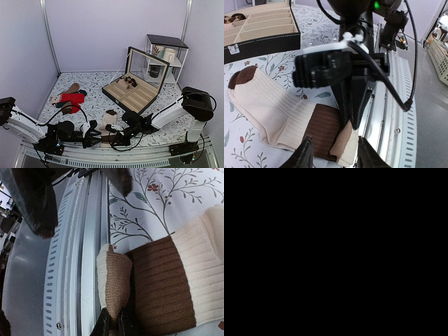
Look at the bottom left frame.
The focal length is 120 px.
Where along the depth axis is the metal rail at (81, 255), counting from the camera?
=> 15.5 cm
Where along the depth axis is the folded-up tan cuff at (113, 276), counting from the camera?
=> 8.9 cm
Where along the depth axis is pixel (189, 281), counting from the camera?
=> 7.6 cm
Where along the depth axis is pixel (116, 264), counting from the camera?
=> 9.3 cm
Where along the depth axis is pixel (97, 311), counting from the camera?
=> 11.5 cm
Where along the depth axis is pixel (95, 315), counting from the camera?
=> 11.4 cm
